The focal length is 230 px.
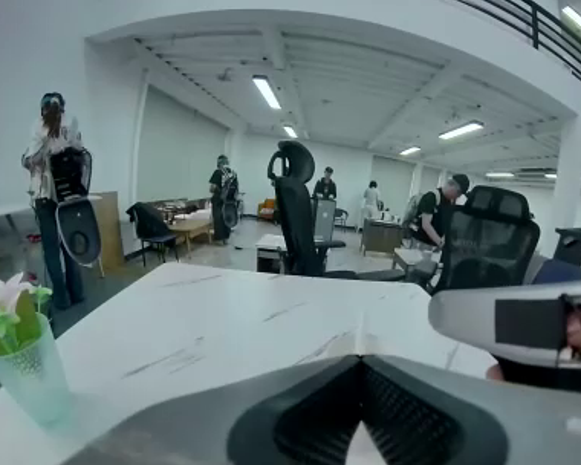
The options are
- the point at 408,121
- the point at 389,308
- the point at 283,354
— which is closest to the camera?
the point at 283,354

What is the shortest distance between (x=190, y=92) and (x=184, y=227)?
7.716ft

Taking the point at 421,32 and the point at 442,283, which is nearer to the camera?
the point at 442,283

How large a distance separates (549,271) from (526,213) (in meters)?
0.44

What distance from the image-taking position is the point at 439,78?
192.1 centimetres

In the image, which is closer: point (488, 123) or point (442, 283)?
point (442, 283)

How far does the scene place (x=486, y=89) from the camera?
1.84m

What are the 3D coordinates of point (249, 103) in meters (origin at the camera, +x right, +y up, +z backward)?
(-0.908, 2.589, -4.460)

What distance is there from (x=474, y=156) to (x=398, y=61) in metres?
3.23

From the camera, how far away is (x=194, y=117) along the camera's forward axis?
4293mm

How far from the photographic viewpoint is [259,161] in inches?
206.48

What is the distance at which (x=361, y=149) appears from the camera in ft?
15.31

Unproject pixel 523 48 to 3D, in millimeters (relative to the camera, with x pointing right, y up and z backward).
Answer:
(1932, 1740, -1054)

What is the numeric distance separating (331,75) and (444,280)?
3024 millimetres

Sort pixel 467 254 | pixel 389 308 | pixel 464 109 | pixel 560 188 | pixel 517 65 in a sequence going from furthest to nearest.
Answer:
1. pixel 464 109
2. pixel 560 188
3. pixel 517 65
4. pixel 467 254
5. pixel 389 308

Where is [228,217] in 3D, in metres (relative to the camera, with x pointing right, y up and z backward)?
(-1.081, 0.251, -4.113)

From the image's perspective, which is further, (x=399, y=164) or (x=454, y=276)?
(x=399, y=164)

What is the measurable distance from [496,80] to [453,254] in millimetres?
1949

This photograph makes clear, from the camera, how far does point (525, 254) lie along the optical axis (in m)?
0.74

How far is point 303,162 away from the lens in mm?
861

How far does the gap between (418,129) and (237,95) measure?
140.00 inches

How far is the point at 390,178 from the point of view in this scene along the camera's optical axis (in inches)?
178.30

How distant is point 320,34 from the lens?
1911mm
